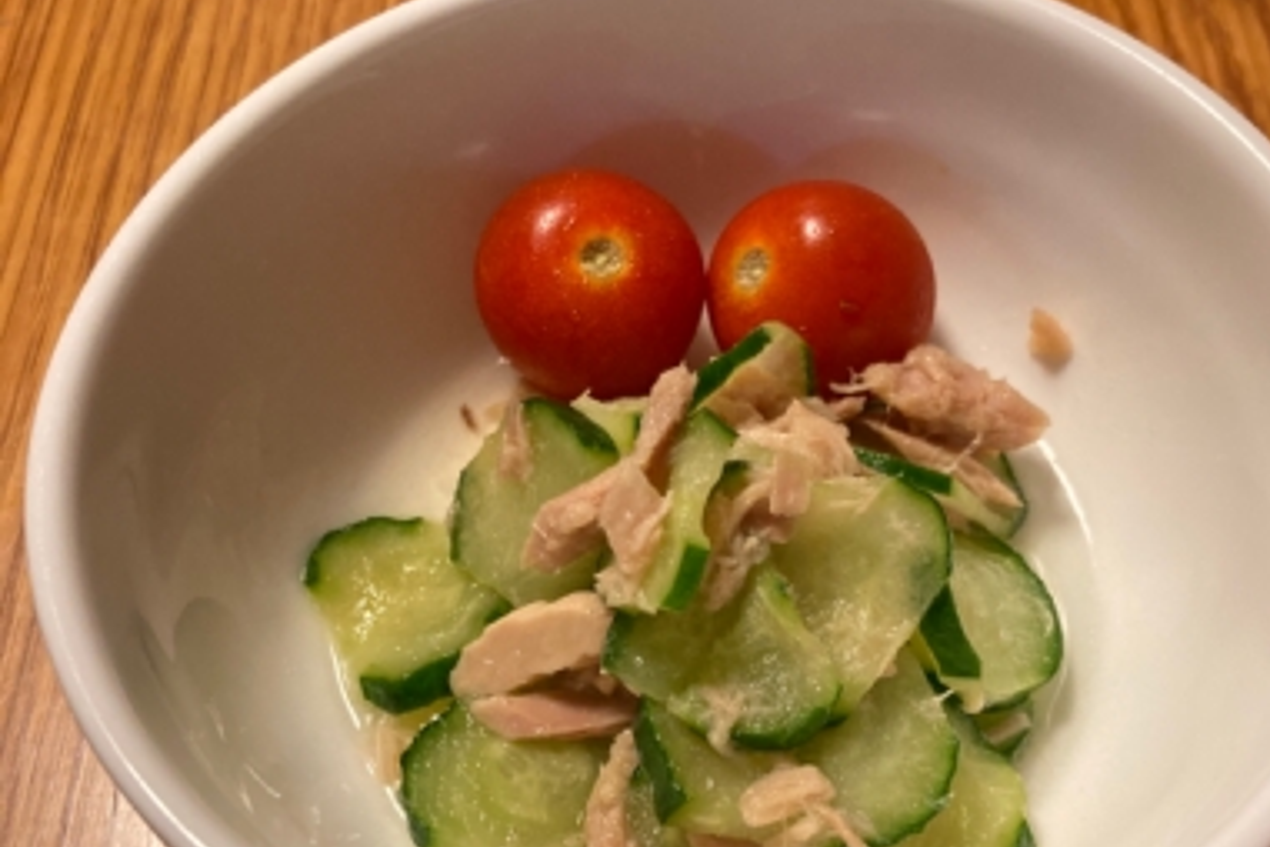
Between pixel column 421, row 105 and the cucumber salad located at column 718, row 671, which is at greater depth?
Pixel column 421, row 105.
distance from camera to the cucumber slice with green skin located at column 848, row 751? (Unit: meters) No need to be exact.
Approximately 0.24 meters.
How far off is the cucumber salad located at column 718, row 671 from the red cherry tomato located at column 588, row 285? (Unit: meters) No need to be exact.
Approximately 0.06 meters.
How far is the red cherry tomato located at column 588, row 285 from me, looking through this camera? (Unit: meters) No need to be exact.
Approximately 0.27 meters.
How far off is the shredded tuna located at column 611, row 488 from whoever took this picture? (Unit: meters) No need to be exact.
Approximately 0.25 meters.
